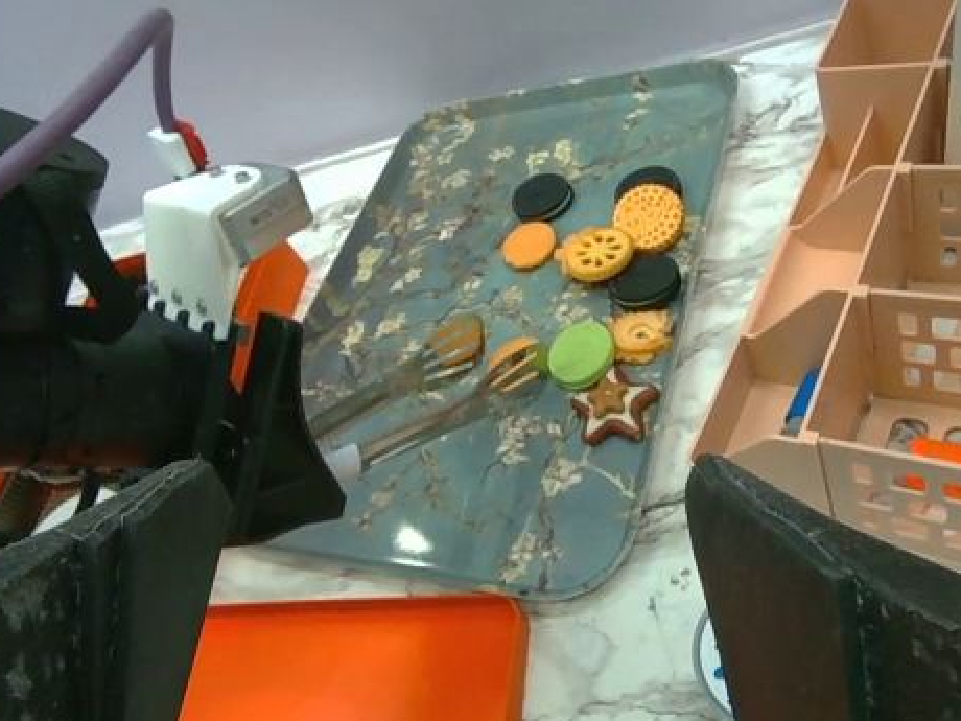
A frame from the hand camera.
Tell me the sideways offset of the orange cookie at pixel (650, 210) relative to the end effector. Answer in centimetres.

Estimate: 12 cm to the right.

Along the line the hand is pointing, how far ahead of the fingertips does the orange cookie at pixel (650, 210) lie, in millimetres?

The orange cookie at pixel (650, 210) is 354 mm ahead.

